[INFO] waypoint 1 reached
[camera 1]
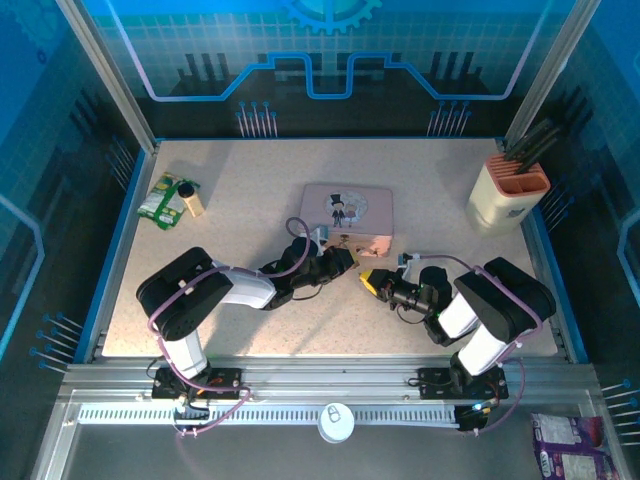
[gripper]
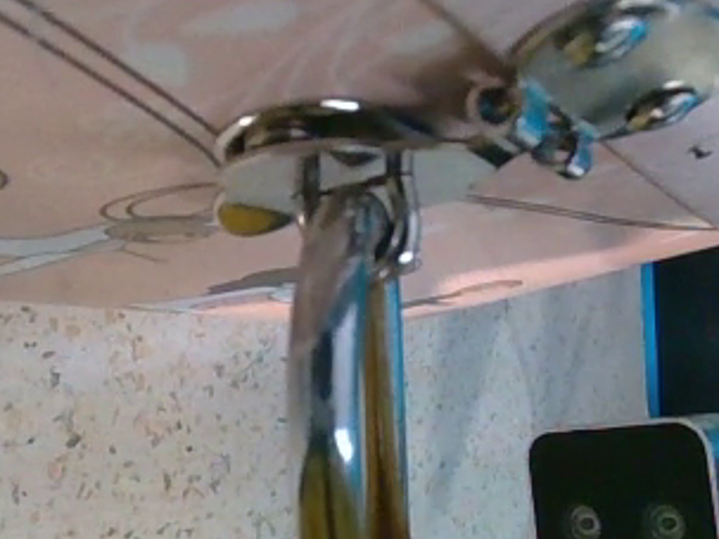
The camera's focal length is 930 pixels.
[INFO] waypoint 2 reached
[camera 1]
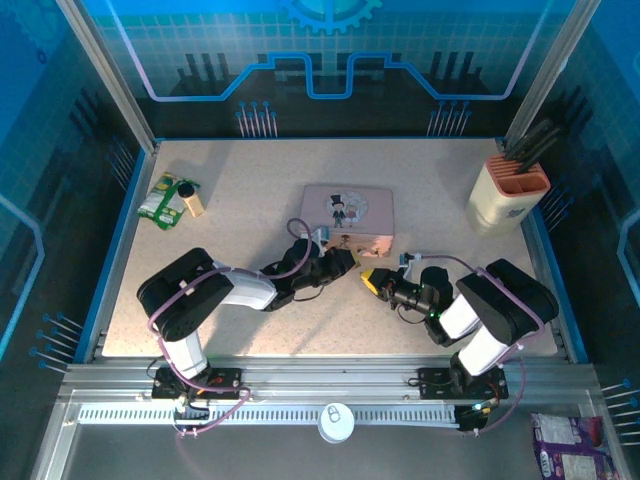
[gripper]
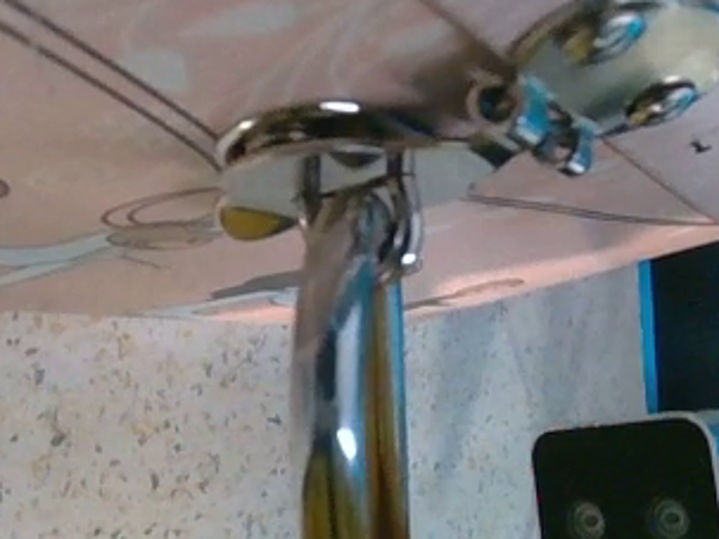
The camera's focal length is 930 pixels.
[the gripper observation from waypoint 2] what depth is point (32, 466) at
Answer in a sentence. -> The depth at point (32, 466) is 154 millimeters.
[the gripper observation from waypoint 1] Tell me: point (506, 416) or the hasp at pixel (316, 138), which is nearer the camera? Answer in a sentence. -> Between the hasp at pixel (316, 138) and point (506, 416), the nearer to the camera turns out to be the hasp at pixel (316, 138).
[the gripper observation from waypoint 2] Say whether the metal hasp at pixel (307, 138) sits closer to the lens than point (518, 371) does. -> Yep
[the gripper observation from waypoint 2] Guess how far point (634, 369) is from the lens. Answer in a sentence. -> The estimated depth of point (634, 369) from the camera is 531 millimeters.
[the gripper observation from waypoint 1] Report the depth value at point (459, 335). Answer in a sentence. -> The image puts point (459, 335) at a depth of 310 millimeters.
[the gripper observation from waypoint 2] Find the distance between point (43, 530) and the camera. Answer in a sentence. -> Measured from the camera, point (43, 530) is 156 millimeters away.
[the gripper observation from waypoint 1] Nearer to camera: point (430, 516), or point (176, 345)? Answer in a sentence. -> Between point (176, 345) and point (430, 516), the nearer to the camera turns out to be point (176, 345).
